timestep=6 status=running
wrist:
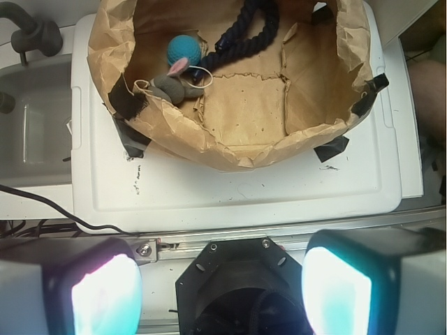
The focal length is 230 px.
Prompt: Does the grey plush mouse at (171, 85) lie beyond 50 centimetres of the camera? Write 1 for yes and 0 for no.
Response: 0

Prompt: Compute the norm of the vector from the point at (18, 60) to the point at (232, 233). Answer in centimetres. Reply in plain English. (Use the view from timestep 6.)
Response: The point at (232, 233) lies at a distance from the point at (18, 60) of about 39.2 centimetres.

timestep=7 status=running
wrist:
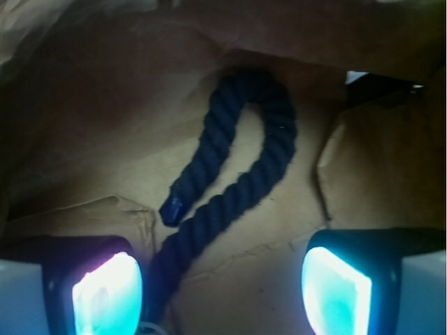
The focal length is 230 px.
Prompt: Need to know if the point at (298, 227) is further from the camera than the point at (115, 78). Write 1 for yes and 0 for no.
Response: 1

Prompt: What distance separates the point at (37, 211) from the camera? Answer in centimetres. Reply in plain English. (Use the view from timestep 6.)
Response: The point at (37, 211) lies at roughly 28.8 centimetres from the camera.

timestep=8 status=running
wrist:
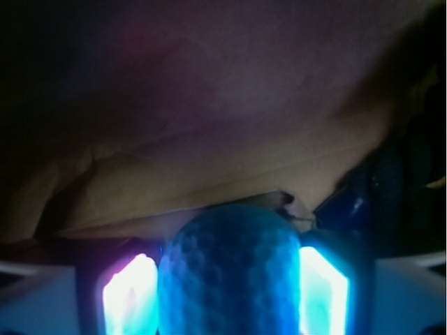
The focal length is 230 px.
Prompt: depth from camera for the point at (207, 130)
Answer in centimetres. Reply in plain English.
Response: Relative to the camera, the point at (207, 130) sits at a depth of 6.6 centimetres.

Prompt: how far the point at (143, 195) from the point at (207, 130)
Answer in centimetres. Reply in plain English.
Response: The straight-line distance between the point at (143, 195) and the point at (207, 130) is 2.7 centimetres.

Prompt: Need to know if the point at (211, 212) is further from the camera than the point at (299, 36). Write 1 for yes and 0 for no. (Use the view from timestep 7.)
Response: 1

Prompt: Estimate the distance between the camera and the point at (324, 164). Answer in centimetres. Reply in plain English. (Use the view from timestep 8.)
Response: Relative to the camera, the point at (324, 164) sits at a depth of 7.2 centimetres.

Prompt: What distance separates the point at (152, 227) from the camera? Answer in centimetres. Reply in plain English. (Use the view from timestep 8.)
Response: From the look of it, the point at (152, 227) is 7.1 centimetres from the camera.

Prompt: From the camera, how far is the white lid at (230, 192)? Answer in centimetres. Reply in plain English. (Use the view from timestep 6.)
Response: From where the picture was taken, the white lid at (230, 192) is about 27.7 centimetres away.

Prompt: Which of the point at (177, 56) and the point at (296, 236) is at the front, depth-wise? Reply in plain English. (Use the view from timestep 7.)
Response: Comparing how far the point at (177, 56) and the point at (296, 236) are from the camera, the nearer is the point at (177, 56).

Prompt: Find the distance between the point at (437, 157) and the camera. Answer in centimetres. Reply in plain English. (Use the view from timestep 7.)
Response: The depth at the point at (437, 157) is 11.4 centimetres.

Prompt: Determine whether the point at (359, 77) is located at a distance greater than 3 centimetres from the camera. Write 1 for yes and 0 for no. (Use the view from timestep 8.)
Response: 1

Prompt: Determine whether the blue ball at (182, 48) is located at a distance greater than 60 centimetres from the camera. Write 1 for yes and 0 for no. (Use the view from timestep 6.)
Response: 0

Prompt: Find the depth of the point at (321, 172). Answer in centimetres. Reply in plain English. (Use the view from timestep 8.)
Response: The point at (321, 172) has a depth from the camera of 7.2 centimetres.

